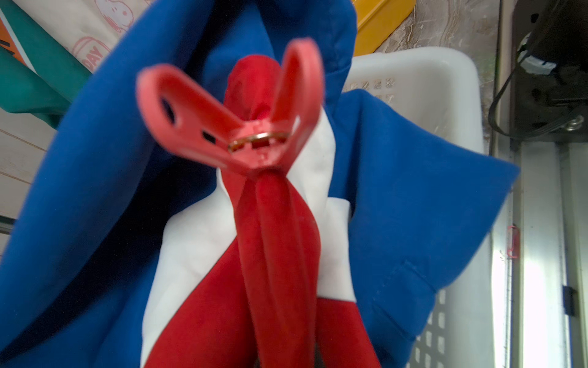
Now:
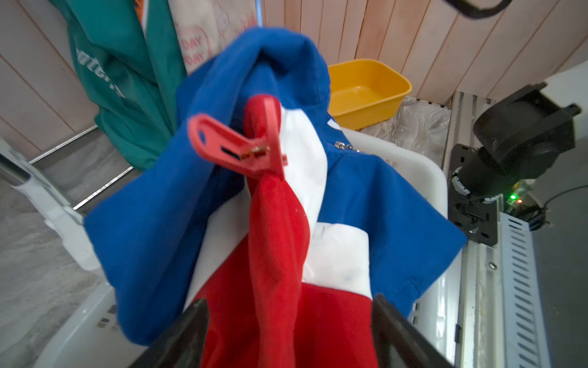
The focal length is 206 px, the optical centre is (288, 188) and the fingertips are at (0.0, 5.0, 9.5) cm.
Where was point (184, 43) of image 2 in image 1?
[85, 63]
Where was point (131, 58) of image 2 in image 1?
[56, 108]
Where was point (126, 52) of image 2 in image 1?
[44, 104]
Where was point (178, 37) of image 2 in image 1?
[78, 60]
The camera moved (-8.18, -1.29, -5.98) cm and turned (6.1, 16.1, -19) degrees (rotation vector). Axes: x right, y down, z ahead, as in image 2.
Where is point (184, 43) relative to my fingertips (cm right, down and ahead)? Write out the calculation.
Same point in image 1: (85, 63)
Lens distortion: small
With the camera's turn undone = (85, 63) rotated by (-6.1, -16.1, 19) degrees = (30, -31)
Shift in x = 30 − 184 = -154 px
Pixels from centre = 30 − 288 = -258 px
Depth = (focal length × move right − pixels from centre × move ahead) ÷ shift = (206 × (-8.18) − (-258) × (-5.98)) ÷ (-154) = (-1685.08 − 1542.84) ÷ (-154) = -3227.92 ÷ (-154) = 21.0 cm
Right of the camera ≈ -10.7 cm
Down from the camera ≈ -13.8 cm
Offset = (right, down, depth) − fingertips = (-10.7, -13.8, 21.0) − (0.0, 5.0, 9.5) = (-10.7, -18.8, 11.5) cm
Is that point where the fingertips would close? no
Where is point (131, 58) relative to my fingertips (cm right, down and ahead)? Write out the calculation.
Same point in image 1: (56, 108)
Lens distortion: small
With the camera's turn undone = (56, 108) rotated by (-6.1, -16.1, 19) degrees = (-50, -6)
Shift in x = -50 − 131 = -181 px
Pixels from centre = -50 − 288 = -338 px
Depth = (focal length × move right − pixels from centre × move ahead) ÷ shift = (206 × (-8.18) − (-338) × (-5.98)) ÷ (-181) = (-1685.08 − 2021.24) ÷ (-181) = -3706.32 ÷ (-181) = 20.5 cm
Right of the camera ≈ -15.7 cm
Down from the camera ≈ -12.1 cm
Offset = (right, down, depth) − fingertips = (-15.7, -12.1, 20.5) − (0.0, 5.0, 9.5) = (-15.7, -17.1, 11.0) cm
Is that point where the fingertips would close? no
